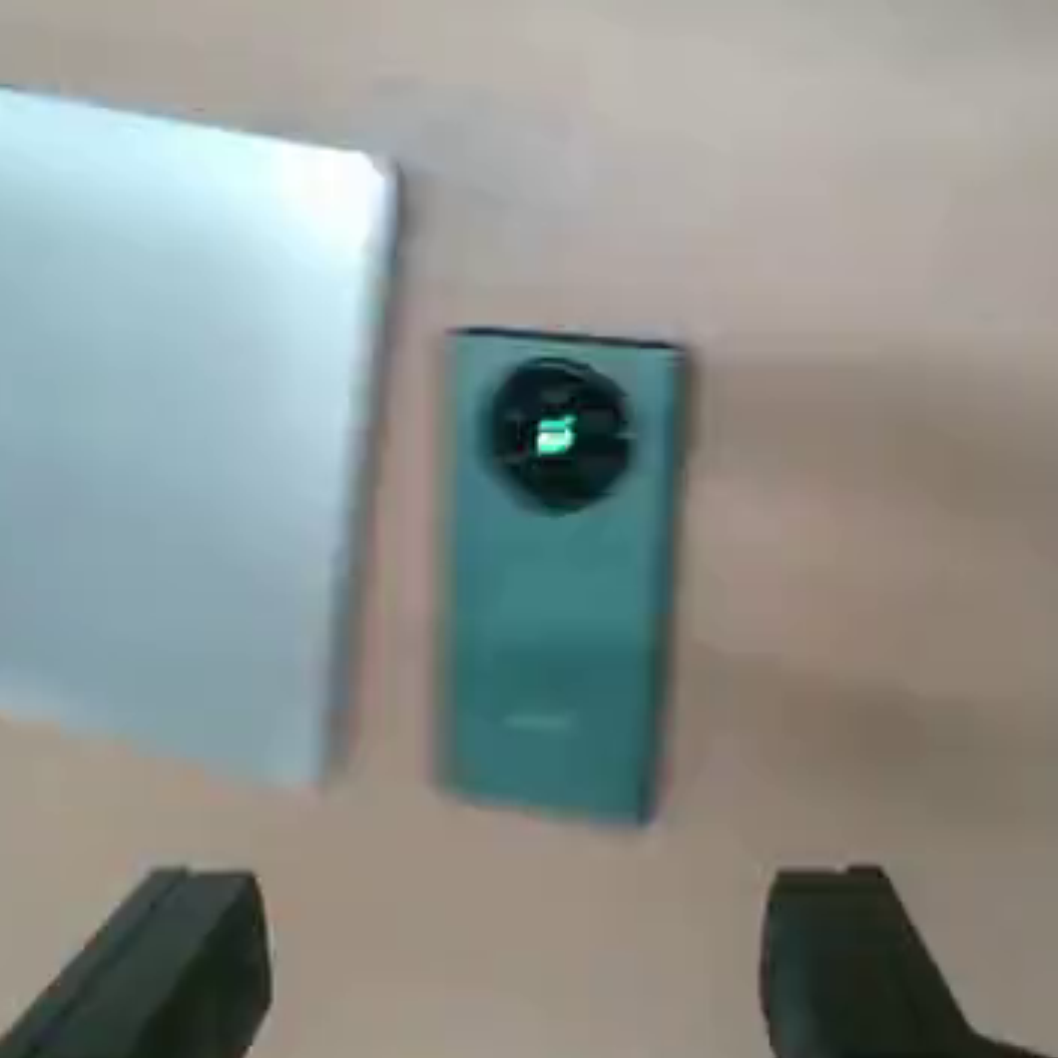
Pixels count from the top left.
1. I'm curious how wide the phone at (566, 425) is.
7.1 centimeters
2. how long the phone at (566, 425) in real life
15.3 centimeters
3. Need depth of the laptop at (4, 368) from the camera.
38.0 centimeters
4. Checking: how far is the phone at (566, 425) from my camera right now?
34.3 centimeters
